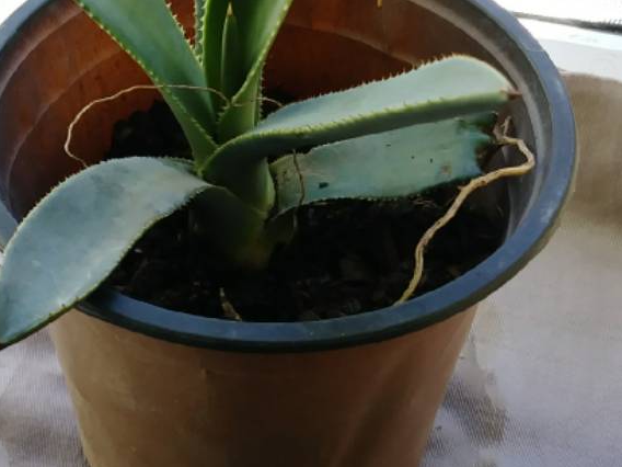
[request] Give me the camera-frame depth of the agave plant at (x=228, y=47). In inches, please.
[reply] approximately 14.1 inches
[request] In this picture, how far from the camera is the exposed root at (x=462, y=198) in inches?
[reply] approximately 14.8 inches
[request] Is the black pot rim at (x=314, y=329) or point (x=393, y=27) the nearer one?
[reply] the black pot rim at (x=314, y=329)
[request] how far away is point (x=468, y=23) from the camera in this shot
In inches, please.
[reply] approximately 16.4 inches
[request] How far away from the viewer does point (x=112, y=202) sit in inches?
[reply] approximately 13.6 inches
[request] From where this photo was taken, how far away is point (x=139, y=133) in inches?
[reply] approximately 17.7 inches
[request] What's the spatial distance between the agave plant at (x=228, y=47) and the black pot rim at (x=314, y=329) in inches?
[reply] approximately 2.8 inches
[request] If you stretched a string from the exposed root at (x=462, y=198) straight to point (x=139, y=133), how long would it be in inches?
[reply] approximately 4.6 inches
